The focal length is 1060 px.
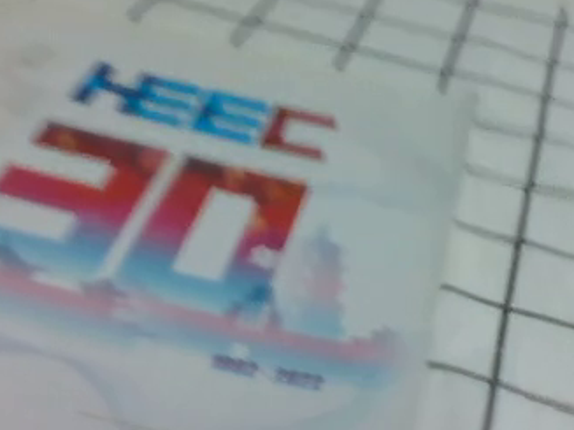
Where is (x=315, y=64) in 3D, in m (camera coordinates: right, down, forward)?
(0.012, -0.065, 0.462)

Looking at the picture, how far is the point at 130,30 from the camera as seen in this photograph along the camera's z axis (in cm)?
45.3

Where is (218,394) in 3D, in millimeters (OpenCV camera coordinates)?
(-19, 50, 295)

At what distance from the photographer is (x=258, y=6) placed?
19.58 inches

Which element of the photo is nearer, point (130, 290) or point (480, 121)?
point (130, 290)

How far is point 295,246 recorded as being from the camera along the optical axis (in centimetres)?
35.2

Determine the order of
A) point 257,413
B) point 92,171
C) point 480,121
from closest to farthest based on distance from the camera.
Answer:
point 257,413 → point 92,171 → point 480,121

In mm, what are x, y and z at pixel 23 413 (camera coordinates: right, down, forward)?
(-67, 51, 277)

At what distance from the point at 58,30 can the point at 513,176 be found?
0.191 meters

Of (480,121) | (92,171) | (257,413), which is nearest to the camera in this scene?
(257,413)

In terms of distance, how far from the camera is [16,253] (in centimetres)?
32.6

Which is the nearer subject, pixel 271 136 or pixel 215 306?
pixel 215 306

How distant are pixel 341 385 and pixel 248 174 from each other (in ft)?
0.326

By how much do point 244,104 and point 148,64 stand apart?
1.71 inches

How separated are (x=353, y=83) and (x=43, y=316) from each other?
0.191m

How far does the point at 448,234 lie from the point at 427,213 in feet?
0.038

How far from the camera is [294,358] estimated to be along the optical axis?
12.27 inches

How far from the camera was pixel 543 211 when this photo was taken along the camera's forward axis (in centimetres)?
40.6

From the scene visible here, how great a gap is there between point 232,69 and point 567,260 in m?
0.154

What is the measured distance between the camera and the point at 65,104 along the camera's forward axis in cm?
39.5

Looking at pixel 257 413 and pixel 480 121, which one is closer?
pixel 257 413

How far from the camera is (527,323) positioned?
35.4 centimetres

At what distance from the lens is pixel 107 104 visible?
39.9 centimetres
